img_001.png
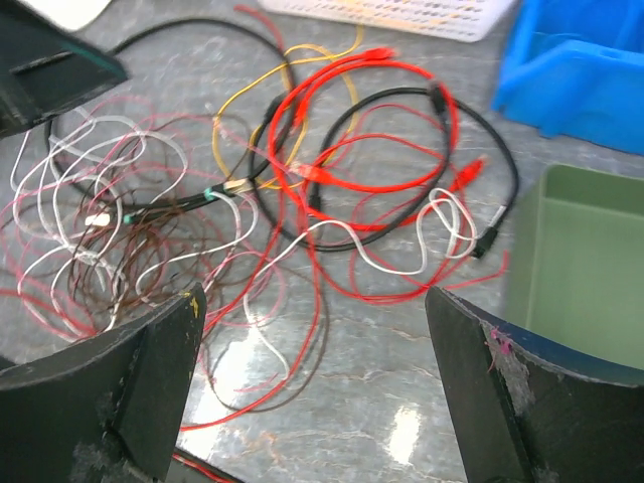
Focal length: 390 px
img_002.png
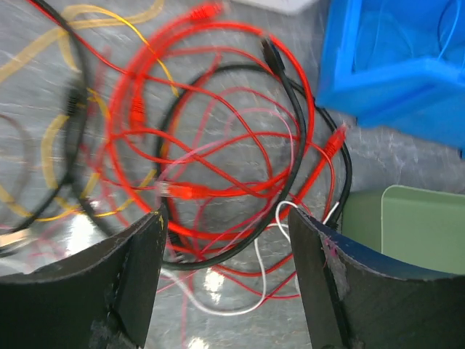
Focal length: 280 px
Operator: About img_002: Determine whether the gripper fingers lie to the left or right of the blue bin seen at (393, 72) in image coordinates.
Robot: left
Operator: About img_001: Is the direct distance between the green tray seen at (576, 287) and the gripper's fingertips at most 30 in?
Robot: yes
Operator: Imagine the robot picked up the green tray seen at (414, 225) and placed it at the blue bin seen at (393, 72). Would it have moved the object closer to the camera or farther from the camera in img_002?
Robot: closer
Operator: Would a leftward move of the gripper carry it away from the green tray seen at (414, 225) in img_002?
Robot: yes
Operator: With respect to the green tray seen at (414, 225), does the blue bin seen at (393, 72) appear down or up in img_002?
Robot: up
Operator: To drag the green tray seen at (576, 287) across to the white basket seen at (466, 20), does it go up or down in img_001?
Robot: up
